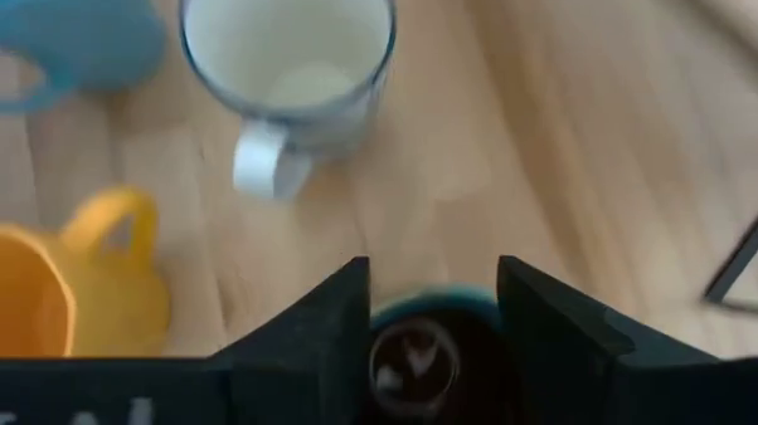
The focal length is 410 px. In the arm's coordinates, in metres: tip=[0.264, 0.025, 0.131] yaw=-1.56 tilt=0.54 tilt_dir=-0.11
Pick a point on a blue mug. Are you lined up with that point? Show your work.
Blue mug: pixel (82, 28)
Going straight down, the gripper lands at: (399, 273)
Offset right in the picture ≈ -0.162 m
Offset up in the picture ≈ 0.119 m
Picture right, in the arm's axes = (cos(yaw), sin(yaw)) = (cos(-1.56), sin(-1.56)) = (0.011, -1.000)
Picture up, in the arm's axes = (-sin(yaw), cos(yaw)) = (1.000, 0.011)
Move = offset right · picture right + offset up · picture up = -0.162 · (0.011, -1.000) + 0.119 · (1.000, 0.011) = (0.117, 0.163) m
Goal = tip + move = (0.264, 0.025) + (0.117, 0.163) = (0.381, 0.188) m
Distance to move = √(0.117² + 0.163²) = 0.201 m
Lined up (within 0.02 m)? 0.201 ≥ 0.02, so no
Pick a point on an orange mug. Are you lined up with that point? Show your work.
Orange mug: pixel (82, 288)
Going straight down, the gripper lands at: (399, 273)
Offset right in the picture ≈ -0.124 m
Offset up in the picture ≈ -0.006 m
Picture right, in the arm's axes = (cos(yaw), sin(yaw)) = (cos(-1.56), sin(-1.56)) = (0.011, -1.000)
Picture up, in the arm's axes = (-sin(yaw), cos(yaw)) = (1.000, 0.011)
Move = offset right · picture right + offset up · picture up = -0.124 · (0.011, -1.000) + (-0.006) · (1.000, 0.011) = (-0.007, 0.124) m
Goal = tip + move = (0.264, 0.025) + (-0.007, 0.124) = (0.257, 0.149) m
Distance to move = √((-0.007)² + 0.124²) = 0.124 m
Lined up (within 0.02 m)? 0.124 ≥ 0.02, so no
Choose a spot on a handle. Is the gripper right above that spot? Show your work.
Handle: pixel (121, 203)
Going straight down, the gripper lands at: (399, 273)
Offset right in the picture ≈ -0.123 m
Offset up in the picture ≈ 0.028 m
Picture right, in the arm's axes = (cos(yaw), sin(yaw)) = (cos(-1.56), sin(-1.56)) = (0.011, -1.000)
Picture up, in the arm's axes = (-sin(yaw), cos(yaw)) = (1.000, 0.011)
Move = offset right · picture right + offset up · picture up = -0.123 · (0.011, -1.000) + 0.028 · (1.000, 0.011) = (0.027, 0.123) m
Goal = tip + move = (0.264, 0.025) + (0.027, 0.123) = (0.291, 0.148) m
Distance to move = √(0.027² + 0.123²) = 0.126 m
Lined up (within 0.02 m)? 0.126 ≥ 0.02, so no
